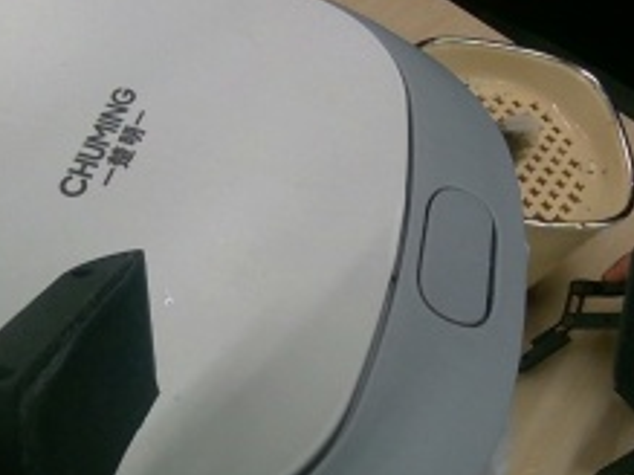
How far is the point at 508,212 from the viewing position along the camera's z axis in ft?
0.58

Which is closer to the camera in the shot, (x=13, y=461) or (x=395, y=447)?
(x=13, y=461)

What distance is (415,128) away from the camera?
0.598 feet

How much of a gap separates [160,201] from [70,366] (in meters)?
0.09

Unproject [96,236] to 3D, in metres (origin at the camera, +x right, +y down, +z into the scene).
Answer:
(-0.051, 0.000, 0.146)

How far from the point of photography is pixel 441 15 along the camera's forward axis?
2.058ft

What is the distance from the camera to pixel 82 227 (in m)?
0.15

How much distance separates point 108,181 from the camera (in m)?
0.15

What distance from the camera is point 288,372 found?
5.38 inches

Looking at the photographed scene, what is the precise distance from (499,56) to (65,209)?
1.118 ft

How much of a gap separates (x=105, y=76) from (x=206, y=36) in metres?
0.03

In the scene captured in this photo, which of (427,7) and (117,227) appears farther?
(427,7)

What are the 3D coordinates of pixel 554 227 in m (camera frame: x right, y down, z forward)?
(0.127, -0.005, 0.335)

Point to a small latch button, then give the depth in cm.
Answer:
(455, 256), 16.1 cm

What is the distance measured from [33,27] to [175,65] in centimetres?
4.0

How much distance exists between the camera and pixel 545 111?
41.9 centimetres

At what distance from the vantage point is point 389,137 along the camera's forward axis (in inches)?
7.05

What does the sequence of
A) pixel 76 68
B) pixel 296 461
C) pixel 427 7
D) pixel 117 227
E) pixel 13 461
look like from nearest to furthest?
1. pixel 13 461
2. pixel 296 461
3. pixel 117 227
4. pixel 76 68
5. pixel 427 7
